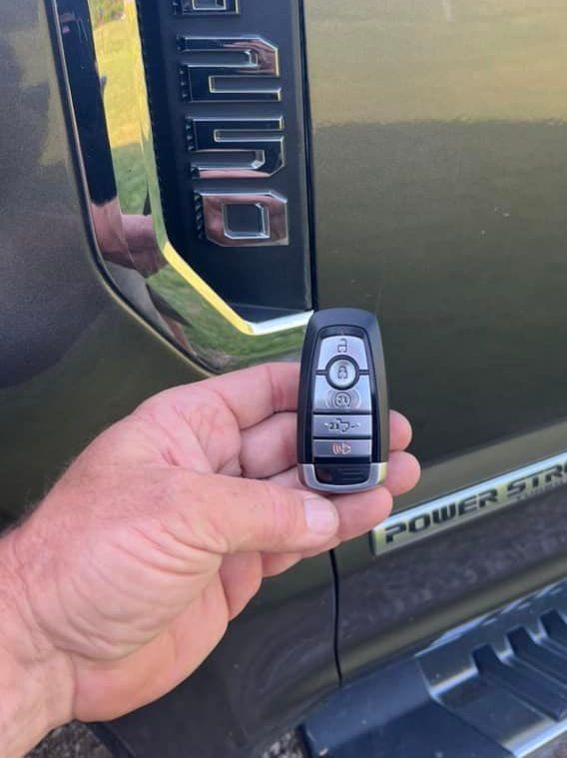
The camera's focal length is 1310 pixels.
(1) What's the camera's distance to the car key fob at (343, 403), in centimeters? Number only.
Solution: 55.0
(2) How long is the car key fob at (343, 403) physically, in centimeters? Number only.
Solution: 7.7
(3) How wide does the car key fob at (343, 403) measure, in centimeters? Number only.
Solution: 3.7
